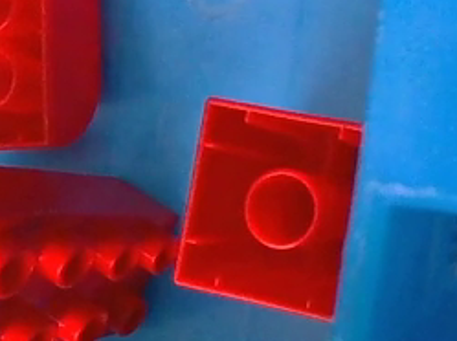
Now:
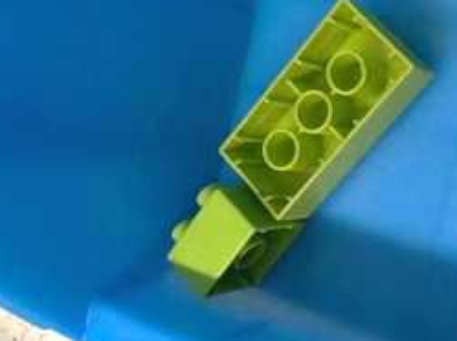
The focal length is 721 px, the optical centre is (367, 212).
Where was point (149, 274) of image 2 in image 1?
out of view
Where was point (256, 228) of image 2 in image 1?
out of view
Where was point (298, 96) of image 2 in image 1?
out of view
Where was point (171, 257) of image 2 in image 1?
out of view
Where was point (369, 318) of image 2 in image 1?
out of view
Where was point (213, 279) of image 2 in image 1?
out of view
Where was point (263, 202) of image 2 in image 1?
out of view
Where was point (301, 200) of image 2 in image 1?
out of view
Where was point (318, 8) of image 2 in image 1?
out of view
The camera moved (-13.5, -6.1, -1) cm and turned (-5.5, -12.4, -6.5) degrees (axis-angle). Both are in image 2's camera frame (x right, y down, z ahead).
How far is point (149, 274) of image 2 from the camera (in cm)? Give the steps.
In image 1: out of view, so can't triangulate
Depth by eye ≈ 23.5 cm
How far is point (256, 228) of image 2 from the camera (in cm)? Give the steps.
In image 1: out of view, so can't triangulate
Depth by eye ≈ 21.9 cm
